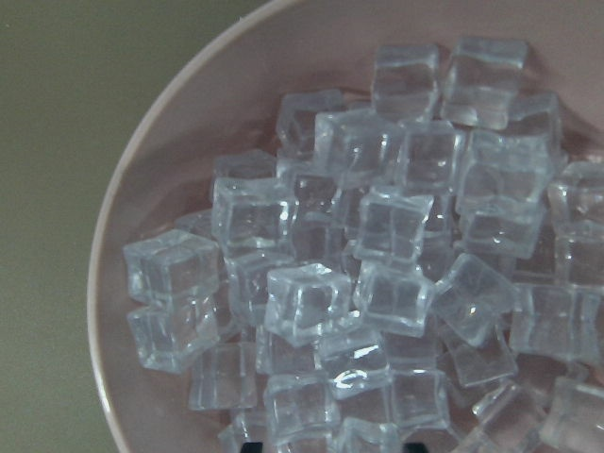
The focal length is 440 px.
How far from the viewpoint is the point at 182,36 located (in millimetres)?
223

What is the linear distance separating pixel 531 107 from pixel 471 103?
22 mm

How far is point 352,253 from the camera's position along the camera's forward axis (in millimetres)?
155

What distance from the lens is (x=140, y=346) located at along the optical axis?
149 mm

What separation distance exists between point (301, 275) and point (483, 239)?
6.3cm

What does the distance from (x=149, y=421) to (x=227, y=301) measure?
4.7 centimetres

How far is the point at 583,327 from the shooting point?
0.497ft

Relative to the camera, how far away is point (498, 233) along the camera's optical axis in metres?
0.147

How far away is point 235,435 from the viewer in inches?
6.42

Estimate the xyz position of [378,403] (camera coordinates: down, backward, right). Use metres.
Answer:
(0.062, -0.156, 0.027)

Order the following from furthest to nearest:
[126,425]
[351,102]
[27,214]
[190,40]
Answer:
[27,214], [190,40], [351,102], [126,425]

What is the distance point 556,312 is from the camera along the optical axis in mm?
154

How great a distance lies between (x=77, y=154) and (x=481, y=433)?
0.237 meters

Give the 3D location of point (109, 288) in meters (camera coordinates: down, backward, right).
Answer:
(0.019, -0.140, -0.061)

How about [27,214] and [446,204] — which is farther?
[27,214]

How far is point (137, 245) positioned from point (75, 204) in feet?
0.406

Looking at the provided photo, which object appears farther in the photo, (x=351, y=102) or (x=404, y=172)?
(x=351, y=102)

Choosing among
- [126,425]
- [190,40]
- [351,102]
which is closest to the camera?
[126,425]

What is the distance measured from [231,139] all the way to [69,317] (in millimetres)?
162

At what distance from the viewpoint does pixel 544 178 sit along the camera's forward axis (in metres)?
0.136

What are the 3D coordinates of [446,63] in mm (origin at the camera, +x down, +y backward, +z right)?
(-55, -146, 48)

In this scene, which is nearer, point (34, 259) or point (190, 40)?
point (190, 40)

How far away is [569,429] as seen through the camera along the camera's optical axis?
0.511 feet
